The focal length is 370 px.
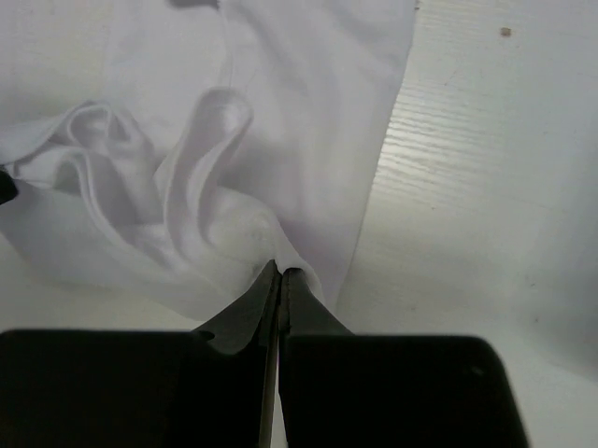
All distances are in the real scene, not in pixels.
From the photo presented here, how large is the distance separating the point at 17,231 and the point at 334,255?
188mm

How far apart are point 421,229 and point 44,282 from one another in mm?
291

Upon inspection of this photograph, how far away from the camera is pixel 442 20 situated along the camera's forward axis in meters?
0.223

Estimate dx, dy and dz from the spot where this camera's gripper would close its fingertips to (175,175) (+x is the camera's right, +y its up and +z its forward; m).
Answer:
(-0.055, 0.043, 0.032)

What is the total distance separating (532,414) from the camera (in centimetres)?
23.9

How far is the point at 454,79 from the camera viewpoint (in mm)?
225

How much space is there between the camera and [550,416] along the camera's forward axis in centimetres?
23.7

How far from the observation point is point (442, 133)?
9.03 inches

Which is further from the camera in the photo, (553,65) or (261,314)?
(553,65)

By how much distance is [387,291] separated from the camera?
0.246 meters

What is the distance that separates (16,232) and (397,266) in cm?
22.9

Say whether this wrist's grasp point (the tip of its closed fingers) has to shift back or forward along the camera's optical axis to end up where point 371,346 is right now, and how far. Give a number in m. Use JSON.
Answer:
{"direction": "back", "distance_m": 0.116}

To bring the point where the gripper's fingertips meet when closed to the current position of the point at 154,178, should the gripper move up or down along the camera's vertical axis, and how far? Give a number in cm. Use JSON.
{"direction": "up", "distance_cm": 4.3}

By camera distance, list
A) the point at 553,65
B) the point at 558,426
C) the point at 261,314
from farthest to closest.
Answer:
the point at 558,426 > the point at 553,65 > the point at 261,314

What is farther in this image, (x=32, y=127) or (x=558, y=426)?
(x=558, y=426)

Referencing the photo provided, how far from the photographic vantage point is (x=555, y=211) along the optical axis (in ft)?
0.733

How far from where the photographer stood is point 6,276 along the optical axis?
29.4 centimetres

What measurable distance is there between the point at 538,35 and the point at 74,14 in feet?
1.017

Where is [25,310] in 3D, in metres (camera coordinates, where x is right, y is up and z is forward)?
(-0.223, -0.066, 0.294)

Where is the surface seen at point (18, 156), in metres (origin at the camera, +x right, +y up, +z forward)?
(-0.133, 0.035, 0.171)

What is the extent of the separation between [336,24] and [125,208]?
172mm

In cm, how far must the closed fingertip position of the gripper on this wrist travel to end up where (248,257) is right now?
3.2

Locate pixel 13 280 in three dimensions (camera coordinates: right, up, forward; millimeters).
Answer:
(-232, -41, 293)

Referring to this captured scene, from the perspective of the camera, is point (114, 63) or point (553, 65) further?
point (114, 63)

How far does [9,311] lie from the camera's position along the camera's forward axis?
0.974 feet

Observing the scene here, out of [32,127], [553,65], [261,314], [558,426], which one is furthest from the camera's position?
[558,426]

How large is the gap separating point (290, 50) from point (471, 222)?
0.162m
